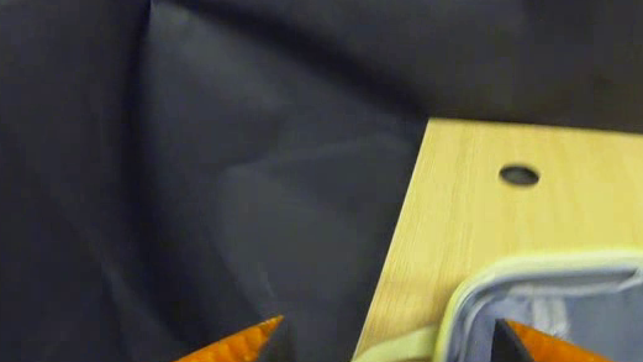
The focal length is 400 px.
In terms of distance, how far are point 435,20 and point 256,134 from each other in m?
0.360

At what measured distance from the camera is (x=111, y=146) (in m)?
0.518

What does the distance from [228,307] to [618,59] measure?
0.860m

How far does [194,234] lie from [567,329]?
1.975ft

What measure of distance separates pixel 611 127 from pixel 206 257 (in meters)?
0.770

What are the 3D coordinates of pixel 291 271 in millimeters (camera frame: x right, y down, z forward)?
(-65, 209, 793)

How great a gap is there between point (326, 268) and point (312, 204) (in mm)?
168

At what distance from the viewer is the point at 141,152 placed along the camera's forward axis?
0.570m

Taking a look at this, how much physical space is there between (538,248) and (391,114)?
364 millimetres

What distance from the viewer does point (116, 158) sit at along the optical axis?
531 millimetres

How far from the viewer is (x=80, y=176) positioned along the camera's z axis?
0.480 meters

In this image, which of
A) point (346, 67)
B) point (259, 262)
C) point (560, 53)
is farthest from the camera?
point (259, 262)

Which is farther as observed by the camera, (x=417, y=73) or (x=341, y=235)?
(x=341, y=235)

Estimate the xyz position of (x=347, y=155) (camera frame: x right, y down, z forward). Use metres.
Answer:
(0.045, -0.052, 0.692)

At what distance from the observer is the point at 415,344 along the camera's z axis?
0.298 m

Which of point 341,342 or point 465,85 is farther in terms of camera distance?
point 341,342

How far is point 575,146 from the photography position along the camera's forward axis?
0.545m

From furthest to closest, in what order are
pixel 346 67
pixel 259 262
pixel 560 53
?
pixel 259 262 → pixel 346 67 → pixel 560 53

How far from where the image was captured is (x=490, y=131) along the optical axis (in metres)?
0.614

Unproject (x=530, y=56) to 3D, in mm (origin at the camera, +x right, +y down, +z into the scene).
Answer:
(303, -211, 498)

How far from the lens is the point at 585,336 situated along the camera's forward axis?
259 millimetres

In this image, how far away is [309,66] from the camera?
61.2 centimetres
